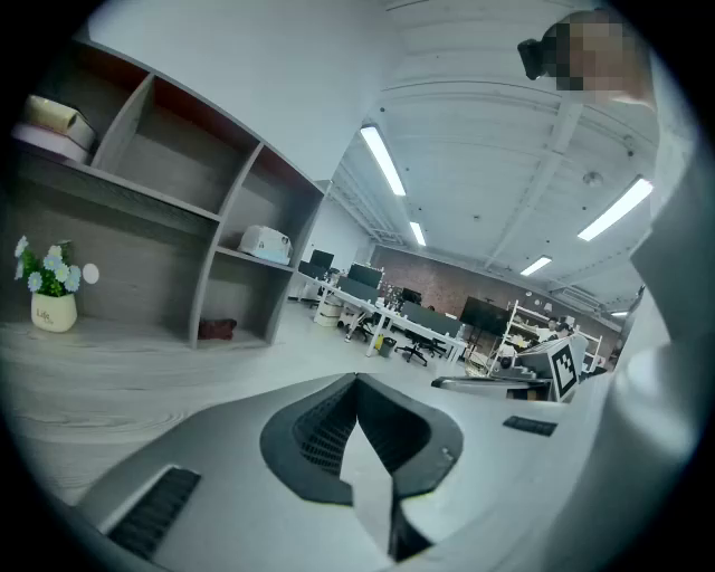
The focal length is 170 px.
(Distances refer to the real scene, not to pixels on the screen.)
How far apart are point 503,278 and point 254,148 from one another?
580.8cm

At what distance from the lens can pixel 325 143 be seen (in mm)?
570

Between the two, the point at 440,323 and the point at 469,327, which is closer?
the point at 440,323

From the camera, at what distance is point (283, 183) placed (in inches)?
19.86

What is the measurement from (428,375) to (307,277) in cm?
285.5

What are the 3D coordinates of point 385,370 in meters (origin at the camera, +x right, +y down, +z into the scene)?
(0.388, 1.214, 2.245)

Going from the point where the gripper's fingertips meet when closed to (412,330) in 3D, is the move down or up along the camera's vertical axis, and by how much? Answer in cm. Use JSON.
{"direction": "down", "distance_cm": 55.3}

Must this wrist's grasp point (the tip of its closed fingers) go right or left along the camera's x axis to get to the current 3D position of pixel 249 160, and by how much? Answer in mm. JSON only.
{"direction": "left", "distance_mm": 263}

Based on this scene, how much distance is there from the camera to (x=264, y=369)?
40.0 cm

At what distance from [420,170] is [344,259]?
3102mm

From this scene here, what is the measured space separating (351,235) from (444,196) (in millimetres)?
2741

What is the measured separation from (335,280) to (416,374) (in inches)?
86.22

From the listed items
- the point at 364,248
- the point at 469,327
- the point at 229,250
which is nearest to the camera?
the point at 229,250

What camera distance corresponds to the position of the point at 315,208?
1.722 feet

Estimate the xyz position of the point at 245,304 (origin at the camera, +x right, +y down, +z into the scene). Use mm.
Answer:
(-411, 67, 539)

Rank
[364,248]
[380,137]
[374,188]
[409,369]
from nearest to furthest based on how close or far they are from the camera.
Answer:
[380,137]
[409,369]
[374,188]
[364,248]

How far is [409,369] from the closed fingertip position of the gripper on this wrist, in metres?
2.885

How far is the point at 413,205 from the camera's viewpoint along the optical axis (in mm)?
3189

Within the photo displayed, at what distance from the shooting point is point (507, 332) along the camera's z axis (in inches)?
136.05

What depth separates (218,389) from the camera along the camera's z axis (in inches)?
10.29

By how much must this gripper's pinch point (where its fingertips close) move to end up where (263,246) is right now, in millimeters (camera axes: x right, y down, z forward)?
(-272, -163, 312)

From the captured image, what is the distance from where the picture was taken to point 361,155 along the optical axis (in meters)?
2.258

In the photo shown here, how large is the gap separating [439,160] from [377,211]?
2083mm

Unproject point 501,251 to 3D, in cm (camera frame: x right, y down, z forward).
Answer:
(331.9, -79.4, 320.3)

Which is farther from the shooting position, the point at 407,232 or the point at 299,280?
the point at 407,232

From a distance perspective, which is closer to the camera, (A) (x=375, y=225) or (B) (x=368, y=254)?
(A) (x=375, y=225)

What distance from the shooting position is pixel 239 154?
0.351m
